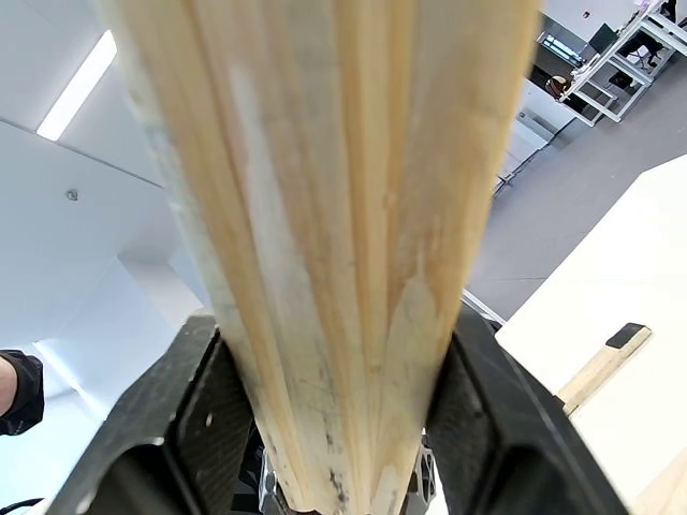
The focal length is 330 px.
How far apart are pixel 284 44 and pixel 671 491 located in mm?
330

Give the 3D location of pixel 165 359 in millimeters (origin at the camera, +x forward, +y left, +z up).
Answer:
(63, 34, -16)

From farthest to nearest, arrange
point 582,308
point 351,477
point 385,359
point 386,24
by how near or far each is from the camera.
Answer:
point 582,308 → point 351,477 → point 385,359 → point 386,24

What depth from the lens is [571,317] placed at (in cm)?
46.2

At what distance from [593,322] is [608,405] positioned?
142 mm

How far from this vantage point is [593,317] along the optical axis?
0.42 m

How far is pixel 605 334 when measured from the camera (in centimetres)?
37.8

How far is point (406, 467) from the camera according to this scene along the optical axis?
0.08 meters

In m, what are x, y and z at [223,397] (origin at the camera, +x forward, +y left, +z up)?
(0.066, 0.024, -0.024)

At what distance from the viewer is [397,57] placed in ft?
0.12

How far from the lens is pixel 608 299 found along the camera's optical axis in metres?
0.42

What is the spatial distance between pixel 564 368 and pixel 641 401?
122 millimetres

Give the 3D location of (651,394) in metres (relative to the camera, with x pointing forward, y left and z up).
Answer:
(0.274, -0.264, -0.099)

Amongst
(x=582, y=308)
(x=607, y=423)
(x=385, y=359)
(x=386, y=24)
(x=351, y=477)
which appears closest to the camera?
(x=386, y=24)

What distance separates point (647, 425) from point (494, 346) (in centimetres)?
31.0

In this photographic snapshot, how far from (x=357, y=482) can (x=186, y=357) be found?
0.05 meters

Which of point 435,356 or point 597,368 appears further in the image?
point 597,368

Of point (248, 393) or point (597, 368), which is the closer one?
point (248, 393)

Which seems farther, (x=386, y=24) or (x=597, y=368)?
(x=597, y=368)

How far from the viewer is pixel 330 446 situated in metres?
0.07

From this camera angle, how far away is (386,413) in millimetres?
69

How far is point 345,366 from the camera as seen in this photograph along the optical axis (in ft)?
0.20

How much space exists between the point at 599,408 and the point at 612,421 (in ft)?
0.08
